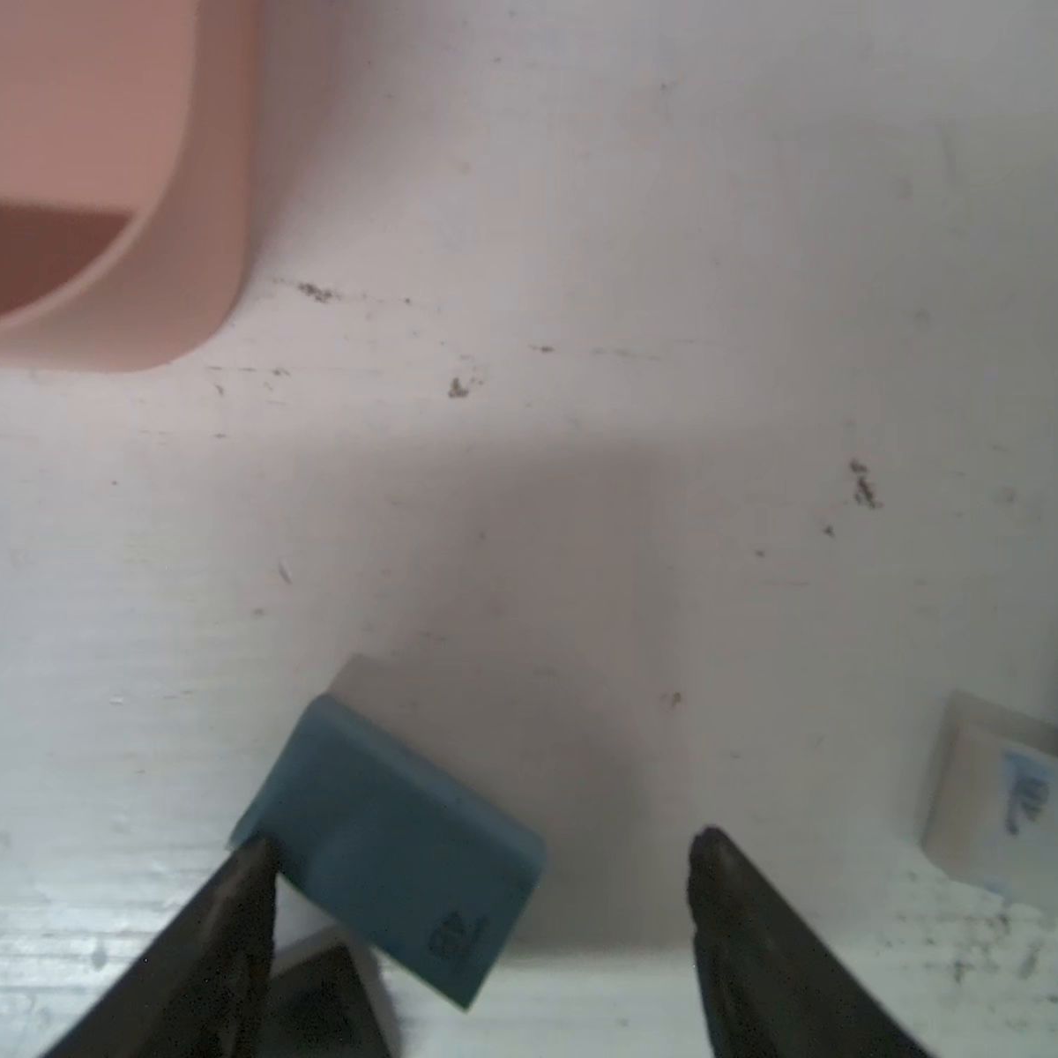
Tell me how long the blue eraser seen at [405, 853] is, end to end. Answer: Approx. 4.4 centimeters.
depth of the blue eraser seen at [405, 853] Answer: Approx. 9.3 centimeters.
